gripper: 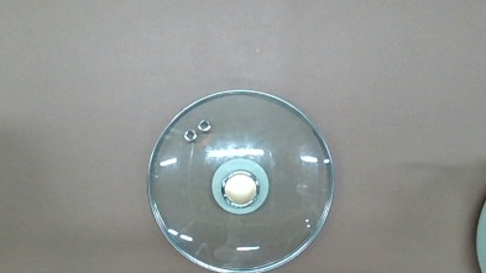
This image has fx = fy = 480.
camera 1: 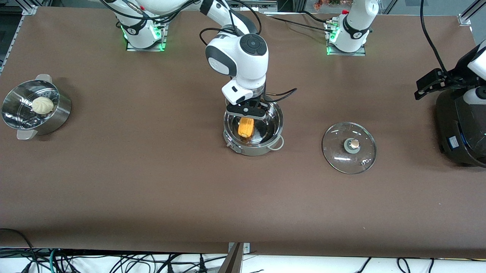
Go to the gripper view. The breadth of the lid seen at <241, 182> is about 0.242 metres.
